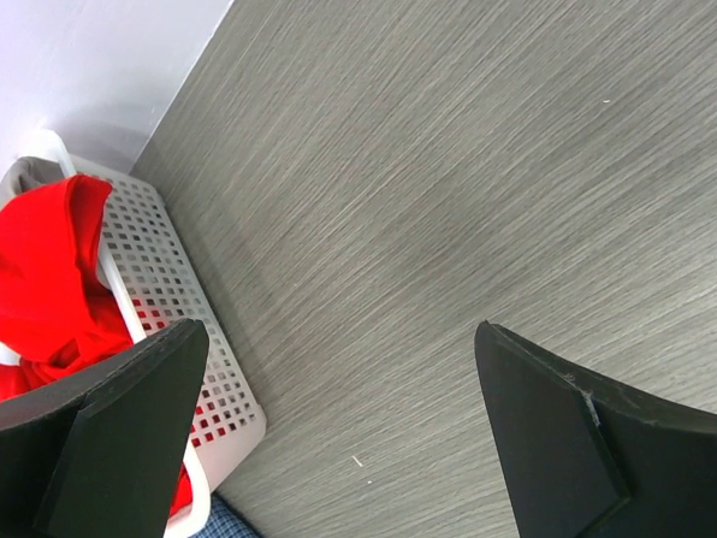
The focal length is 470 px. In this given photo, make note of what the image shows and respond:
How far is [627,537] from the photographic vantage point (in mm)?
74

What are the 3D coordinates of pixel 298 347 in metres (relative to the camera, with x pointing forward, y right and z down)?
(0.389, -0.049, 0.064)

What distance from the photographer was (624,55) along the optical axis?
239mm

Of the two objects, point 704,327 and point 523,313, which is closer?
point 704,327

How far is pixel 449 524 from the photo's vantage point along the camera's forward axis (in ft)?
1.066

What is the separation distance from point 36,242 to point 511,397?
1.082 ft

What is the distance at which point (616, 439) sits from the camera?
73mm

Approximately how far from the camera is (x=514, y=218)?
27.9 cm

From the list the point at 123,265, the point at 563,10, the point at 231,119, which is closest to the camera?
the point at 563,10

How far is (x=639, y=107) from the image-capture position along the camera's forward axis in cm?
23.8

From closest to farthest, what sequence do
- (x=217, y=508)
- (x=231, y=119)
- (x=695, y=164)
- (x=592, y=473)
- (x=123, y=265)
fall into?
1. (x=592, y=473)
2. (x=695, y=164)
3. (x=123, y=265)
4. (x=231, y=119)
5. (x=217, y=508)

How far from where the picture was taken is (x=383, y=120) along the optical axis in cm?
32.3

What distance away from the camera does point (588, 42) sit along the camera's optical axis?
24.8 cm

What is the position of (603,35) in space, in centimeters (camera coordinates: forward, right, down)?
(24.4, 12.6, -12.0)

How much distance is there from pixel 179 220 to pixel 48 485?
42.2 cm

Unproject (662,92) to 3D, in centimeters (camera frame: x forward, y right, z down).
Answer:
(23.2, 14.9, -8.7)

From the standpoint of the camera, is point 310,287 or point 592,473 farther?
point 310,287

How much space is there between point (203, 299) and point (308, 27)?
0.247 metres

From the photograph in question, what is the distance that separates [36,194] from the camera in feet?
1.037

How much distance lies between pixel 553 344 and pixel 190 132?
36.1 centimetres

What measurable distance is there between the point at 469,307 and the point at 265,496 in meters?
0.278

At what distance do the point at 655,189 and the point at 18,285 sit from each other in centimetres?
39.8

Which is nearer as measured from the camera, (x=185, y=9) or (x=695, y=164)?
(x=695, y=164)
